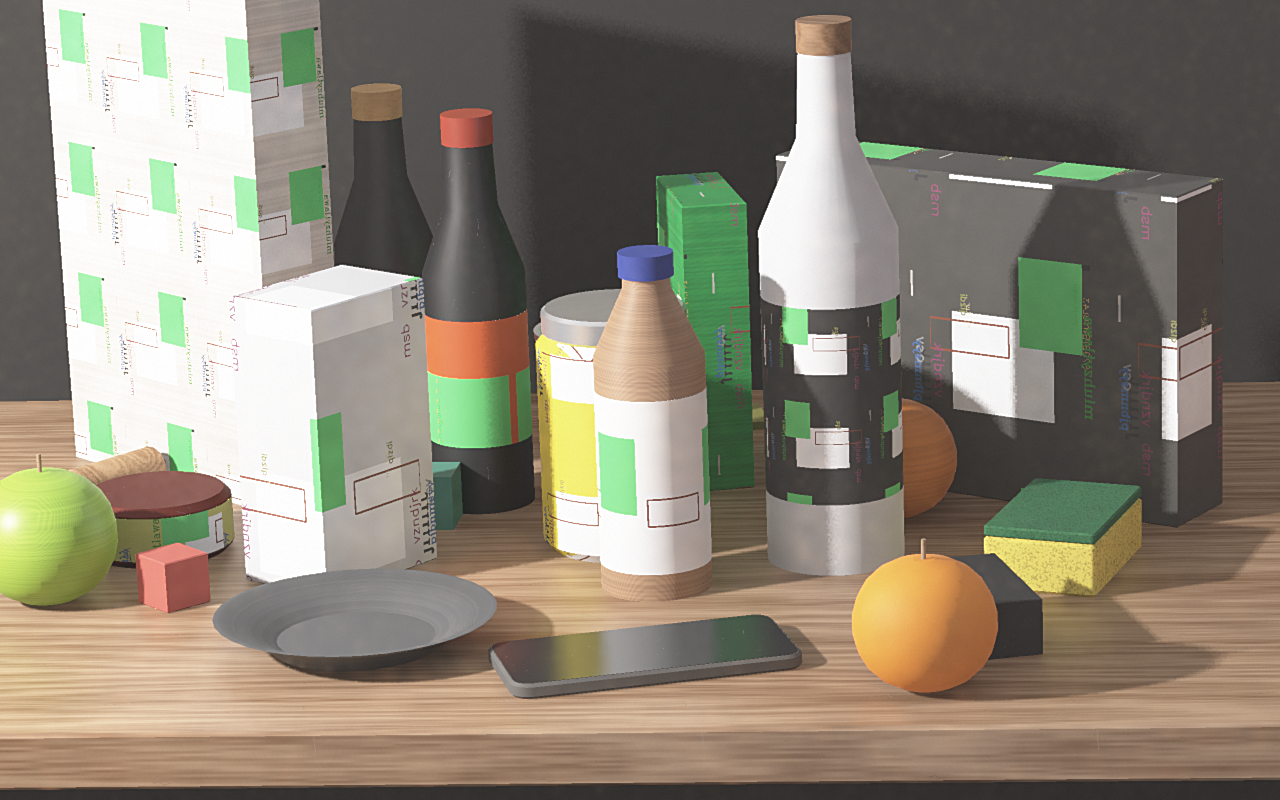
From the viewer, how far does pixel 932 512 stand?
234.8 cm

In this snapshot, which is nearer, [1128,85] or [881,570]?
[881,570]

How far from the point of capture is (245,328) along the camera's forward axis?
2223 millimetres

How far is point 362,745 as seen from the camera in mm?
2021

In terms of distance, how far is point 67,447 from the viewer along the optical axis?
2.550m

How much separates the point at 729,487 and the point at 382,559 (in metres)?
0.247

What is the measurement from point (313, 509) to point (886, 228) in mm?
346

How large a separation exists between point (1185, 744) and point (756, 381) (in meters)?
0.824

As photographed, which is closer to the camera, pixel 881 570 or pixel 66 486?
pixel 881 570

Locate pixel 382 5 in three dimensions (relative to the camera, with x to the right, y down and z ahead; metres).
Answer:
(-0.171, -0.263, 2.723)

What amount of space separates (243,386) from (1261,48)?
805 millimetres

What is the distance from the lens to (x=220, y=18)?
7.639ft

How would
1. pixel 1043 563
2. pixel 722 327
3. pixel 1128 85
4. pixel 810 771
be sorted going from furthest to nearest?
pixel 1128 85, pixel 722 327, pixel 1043 563, pixel 810 771

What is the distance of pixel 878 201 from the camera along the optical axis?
7.245ft

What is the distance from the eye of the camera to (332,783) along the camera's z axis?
202.8 cm

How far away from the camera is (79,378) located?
2.507 metres

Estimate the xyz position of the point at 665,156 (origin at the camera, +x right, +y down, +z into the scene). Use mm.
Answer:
(17, -163, 2736)
